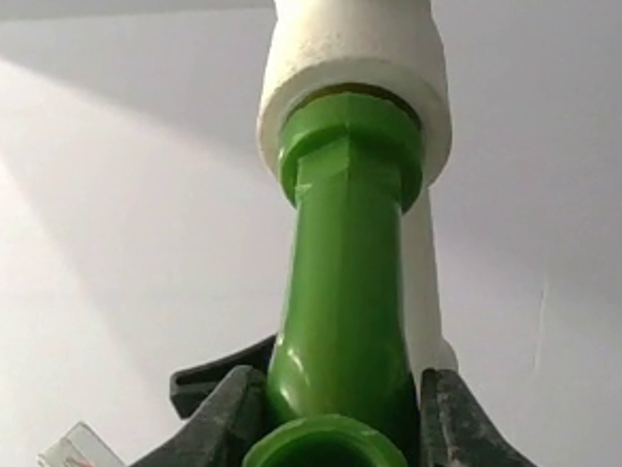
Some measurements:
### In this picture, how far from the camera is the point at (x=476, y=170)? Round it.
81 cm

### What's the straight distance from the point at (x=18, y=162) over to the point at (x=153, y=274)? Round it.
19 cm

### Is the point at (x=270, y=300) less than 37 cm out from the lens? Reply YES or NO.
NO

### So how far away from us is the point at (x=18, y=162) in this picture? Round it.
92 cm

### What is the depth value of the point at (x=153, y=274)? Round it.
84 cm

### What distance is the point at (x=245, y=113) from the camera at? Round it.
89 cm

### What is the depth value of the point at (x=149, y=342)? Round it.
82 cm

